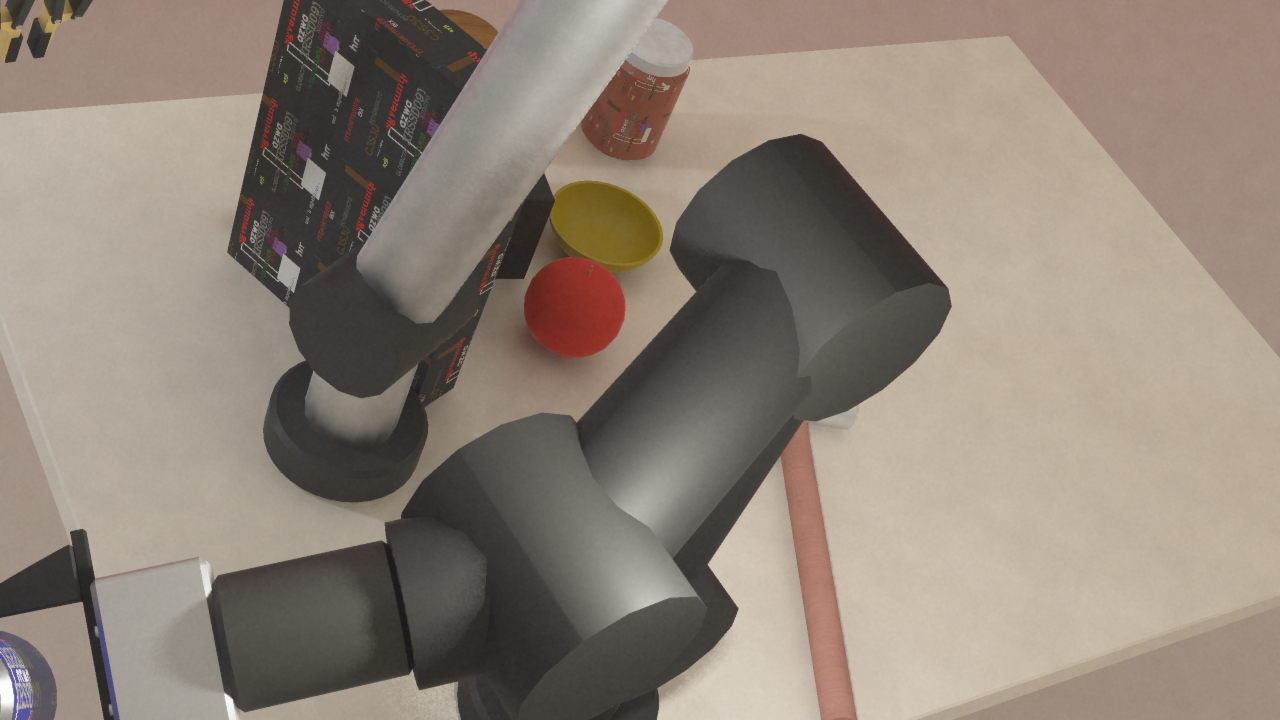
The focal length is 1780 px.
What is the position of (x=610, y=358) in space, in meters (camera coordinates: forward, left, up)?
(1.435, 0.024, 0.001)

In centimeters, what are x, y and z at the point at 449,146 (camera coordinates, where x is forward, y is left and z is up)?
(103.9, 11.1, 12.5)

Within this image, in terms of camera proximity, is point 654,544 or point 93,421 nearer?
point 654,544

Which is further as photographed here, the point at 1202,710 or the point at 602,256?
the point at 1202,710

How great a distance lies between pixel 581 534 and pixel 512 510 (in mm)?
33

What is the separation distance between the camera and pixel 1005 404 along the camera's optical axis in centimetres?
155.4

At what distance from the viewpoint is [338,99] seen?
121.6 centimetres

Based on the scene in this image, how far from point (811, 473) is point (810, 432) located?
0.072 metres

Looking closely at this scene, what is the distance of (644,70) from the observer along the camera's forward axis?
1.532 m

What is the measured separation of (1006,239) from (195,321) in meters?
0.796

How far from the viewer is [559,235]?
4.808ft

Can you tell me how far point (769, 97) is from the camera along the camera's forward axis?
1.746m

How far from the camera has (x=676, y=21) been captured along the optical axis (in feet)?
11.133

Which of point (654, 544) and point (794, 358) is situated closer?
point (654, 544)

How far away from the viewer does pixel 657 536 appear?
0.812 metres

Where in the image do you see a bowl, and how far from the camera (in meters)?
(605, 225), 1.533 meters

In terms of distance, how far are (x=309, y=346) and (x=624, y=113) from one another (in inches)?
19.11

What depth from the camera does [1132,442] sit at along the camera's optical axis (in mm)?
1576
